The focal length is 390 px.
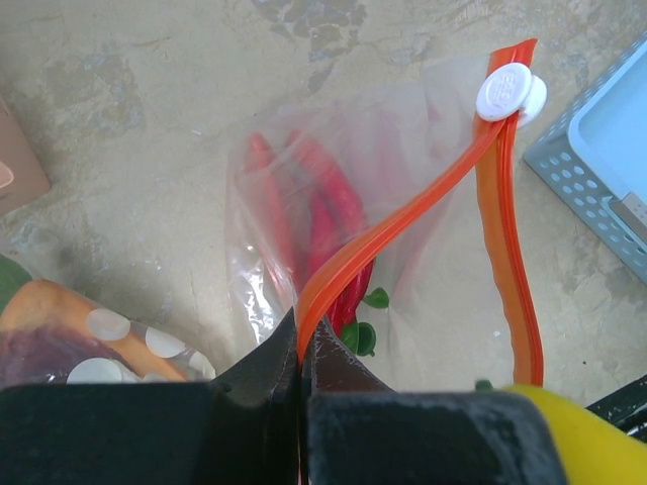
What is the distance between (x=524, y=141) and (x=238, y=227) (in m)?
0.269

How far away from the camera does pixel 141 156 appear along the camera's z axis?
34.2 centimetres

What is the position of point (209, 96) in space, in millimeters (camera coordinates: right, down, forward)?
(-105, -132, 346)

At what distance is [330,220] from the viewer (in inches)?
13.17

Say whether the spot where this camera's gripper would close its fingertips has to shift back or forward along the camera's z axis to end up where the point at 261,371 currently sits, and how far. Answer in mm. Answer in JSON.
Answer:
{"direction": "back", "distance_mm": 64}

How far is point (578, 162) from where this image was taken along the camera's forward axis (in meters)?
0.282

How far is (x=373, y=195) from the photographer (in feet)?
1.144

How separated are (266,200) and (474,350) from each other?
226 millimetres

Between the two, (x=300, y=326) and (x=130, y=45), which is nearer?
(x=300, y=326)

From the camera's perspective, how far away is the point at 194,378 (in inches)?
11.73

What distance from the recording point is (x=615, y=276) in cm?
35.4

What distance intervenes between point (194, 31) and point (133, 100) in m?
0.082

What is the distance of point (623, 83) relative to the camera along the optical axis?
357 millimetres

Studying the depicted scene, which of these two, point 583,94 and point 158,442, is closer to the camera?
point 158,442

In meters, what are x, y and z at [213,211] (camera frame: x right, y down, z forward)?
(-0.100, -0.030, 0.343)

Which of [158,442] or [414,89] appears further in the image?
[414,89]

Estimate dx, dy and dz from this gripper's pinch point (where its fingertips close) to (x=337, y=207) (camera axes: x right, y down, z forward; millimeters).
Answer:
(15, -58, 190)

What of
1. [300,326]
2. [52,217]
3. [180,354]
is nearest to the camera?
[300,326]

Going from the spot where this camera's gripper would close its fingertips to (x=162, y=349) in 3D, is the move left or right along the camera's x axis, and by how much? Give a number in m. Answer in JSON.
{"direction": "left", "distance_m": 0.113}

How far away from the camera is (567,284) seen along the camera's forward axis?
1.155 feet

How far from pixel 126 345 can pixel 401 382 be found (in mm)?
223

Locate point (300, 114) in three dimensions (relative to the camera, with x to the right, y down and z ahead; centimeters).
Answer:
(-2.5, -11.6, 34.8)

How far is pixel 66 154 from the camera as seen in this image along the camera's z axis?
1.115 ft

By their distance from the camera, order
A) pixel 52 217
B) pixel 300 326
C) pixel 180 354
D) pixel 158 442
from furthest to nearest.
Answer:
pixel 52 217 > pixel 180 354 > pixel 300 326 > pixel 158 442

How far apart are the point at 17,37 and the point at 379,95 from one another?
32.2 centimetres

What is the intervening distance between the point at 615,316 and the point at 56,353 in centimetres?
44.7

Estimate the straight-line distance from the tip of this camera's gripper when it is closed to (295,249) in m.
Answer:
0.184
